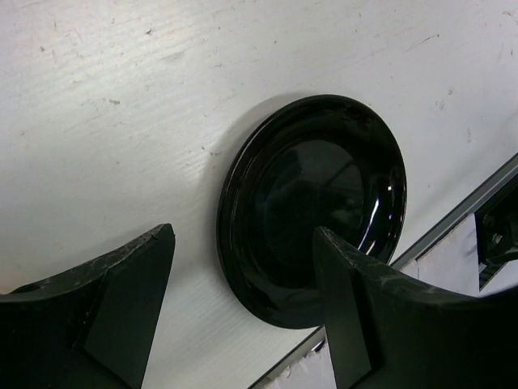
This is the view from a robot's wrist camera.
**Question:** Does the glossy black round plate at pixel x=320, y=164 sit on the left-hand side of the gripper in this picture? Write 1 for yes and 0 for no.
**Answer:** 0

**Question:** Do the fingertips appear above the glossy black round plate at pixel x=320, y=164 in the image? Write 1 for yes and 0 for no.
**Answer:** 0

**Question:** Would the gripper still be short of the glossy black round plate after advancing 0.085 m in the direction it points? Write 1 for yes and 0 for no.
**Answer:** 0

